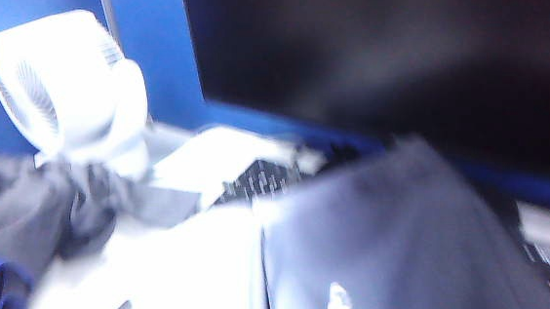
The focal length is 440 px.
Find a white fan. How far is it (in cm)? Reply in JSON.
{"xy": [68, 93], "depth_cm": 66.8}
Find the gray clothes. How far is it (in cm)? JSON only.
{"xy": [16, 218], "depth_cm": 49.6}
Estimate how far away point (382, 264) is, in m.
0.337
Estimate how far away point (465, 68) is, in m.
0.428
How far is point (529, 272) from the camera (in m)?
0.309
